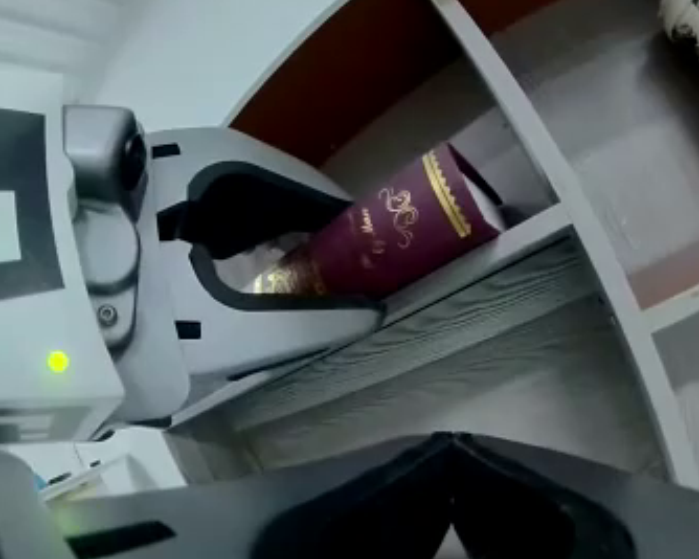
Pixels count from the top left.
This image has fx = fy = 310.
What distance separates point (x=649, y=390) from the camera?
Approximately 9.7 cm
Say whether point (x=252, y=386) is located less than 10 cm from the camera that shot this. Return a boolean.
False
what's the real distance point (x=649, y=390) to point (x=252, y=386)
Approximately 29.4 cm
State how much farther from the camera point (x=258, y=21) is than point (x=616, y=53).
Approximately 30.5 cm
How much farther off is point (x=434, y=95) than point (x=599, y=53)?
Approximately 10.3 cm
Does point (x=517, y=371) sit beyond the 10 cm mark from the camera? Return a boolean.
True
